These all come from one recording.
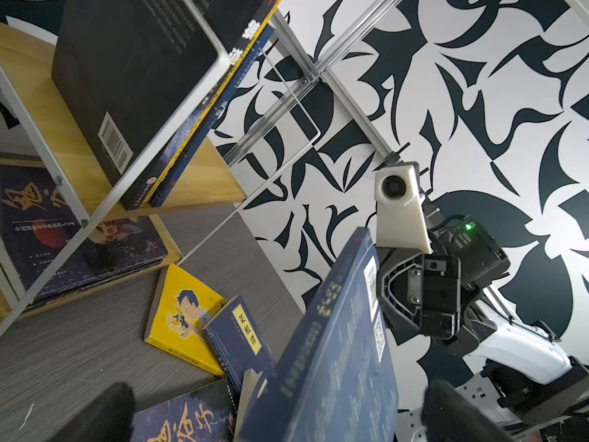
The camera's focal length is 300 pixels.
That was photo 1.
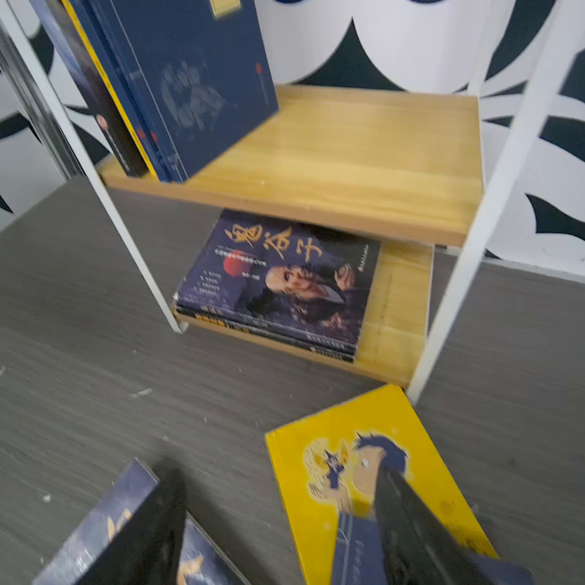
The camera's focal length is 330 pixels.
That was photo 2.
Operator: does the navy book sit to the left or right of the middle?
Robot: left
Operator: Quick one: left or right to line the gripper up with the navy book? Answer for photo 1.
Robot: left
